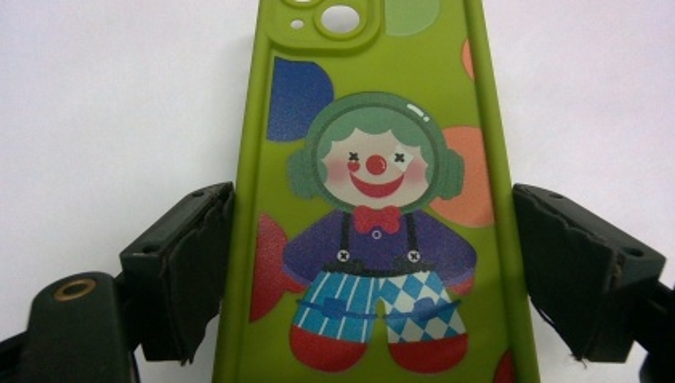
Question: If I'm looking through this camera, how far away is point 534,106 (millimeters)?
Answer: 137mm

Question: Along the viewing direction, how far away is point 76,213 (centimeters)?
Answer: 13.0cm

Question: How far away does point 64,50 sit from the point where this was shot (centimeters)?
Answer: 16.0cm

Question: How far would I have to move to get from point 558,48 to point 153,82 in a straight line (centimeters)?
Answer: 17.5cm

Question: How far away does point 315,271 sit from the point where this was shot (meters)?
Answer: 0.082m

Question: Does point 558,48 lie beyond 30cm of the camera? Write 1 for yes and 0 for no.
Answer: 0

